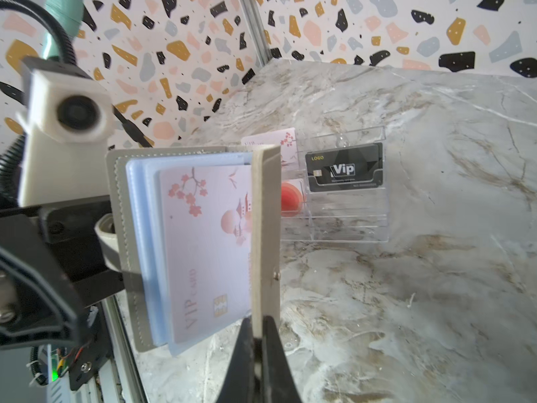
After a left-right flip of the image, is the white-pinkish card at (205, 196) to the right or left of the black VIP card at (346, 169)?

Right.

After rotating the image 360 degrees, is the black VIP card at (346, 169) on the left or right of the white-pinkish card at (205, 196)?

Right.

